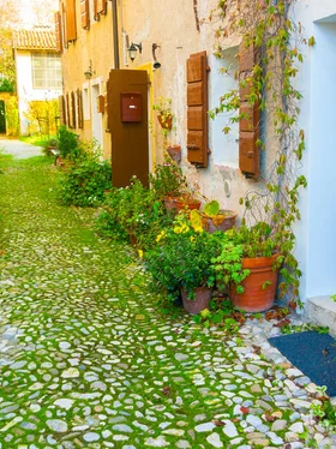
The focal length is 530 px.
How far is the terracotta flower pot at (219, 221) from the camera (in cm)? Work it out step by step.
Edge pixels: (201, 222), (236, 219)
Real span ~ 34.7 cm
Span in the image = sqrt((236 - 201)**2 + (222 - 219)**2) = 35 px
Depth = focal length * real span / span in the image = 530 * 34.7 / 35 = 525.5 cm
